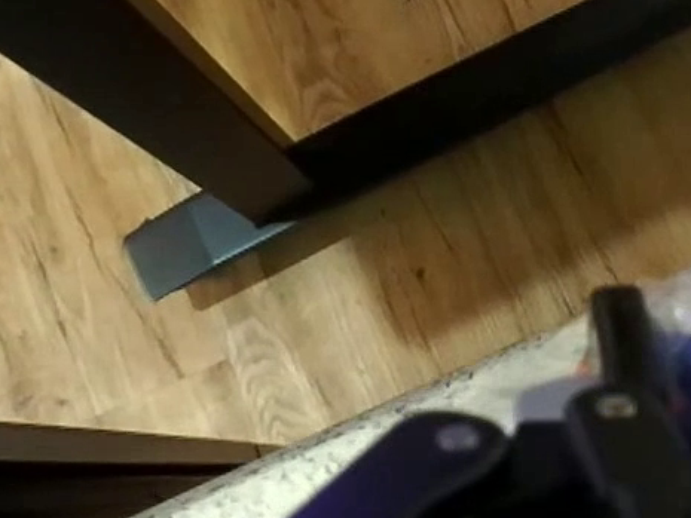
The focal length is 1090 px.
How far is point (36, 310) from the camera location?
139.9cm

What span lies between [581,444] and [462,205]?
1.170m

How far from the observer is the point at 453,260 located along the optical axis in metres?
1.270

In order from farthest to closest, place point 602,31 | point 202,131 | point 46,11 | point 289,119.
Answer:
point 289,119
point 602,31
point 202,131
point 46,11

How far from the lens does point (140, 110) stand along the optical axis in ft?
2.881

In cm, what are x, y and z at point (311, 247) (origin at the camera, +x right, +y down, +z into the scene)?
(-3.7, -1.4, 132.2)

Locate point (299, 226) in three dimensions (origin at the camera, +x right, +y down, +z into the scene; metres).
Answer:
(-0.049, -0.038, 1.278)

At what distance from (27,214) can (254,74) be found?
1.066ft

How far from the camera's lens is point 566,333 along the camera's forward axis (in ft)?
1.066

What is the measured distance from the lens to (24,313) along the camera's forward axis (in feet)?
4.598

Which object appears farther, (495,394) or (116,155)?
(116,155)

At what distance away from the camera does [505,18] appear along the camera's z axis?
51.25 inches

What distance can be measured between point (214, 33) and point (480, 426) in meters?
1.338

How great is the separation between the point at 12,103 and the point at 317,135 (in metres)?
0.438

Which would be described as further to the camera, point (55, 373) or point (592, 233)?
point (55, 373)

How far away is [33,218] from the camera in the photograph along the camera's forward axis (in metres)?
1.428

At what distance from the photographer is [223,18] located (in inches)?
55.70

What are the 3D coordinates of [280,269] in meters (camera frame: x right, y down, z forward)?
(-0.073, 0.012, 1.328)

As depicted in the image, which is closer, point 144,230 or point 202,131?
point 202,131

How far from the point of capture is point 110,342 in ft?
4.479

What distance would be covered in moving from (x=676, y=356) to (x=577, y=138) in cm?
114.1

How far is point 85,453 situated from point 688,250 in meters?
0.778

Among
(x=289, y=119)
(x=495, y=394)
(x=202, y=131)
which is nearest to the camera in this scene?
(x=495, y=394)
